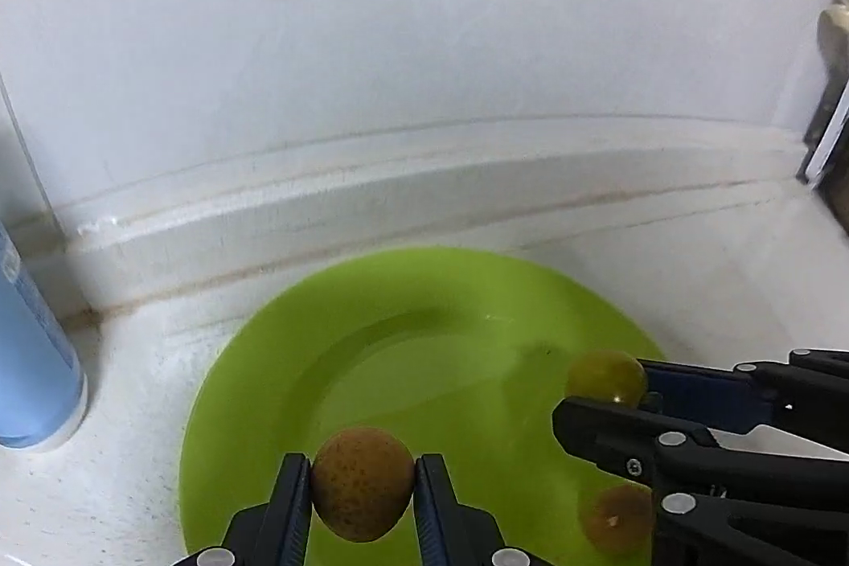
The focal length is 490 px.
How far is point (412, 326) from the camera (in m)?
0.23
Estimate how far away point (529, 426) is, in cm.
20.2
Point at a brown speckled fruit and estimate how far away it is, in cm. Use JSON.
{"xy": [360, 491], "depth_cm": 10.8}
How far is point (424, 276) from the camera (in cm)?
23.6
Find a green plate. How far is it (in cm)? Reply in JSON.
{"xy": [449, 350], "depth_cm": 22.4}
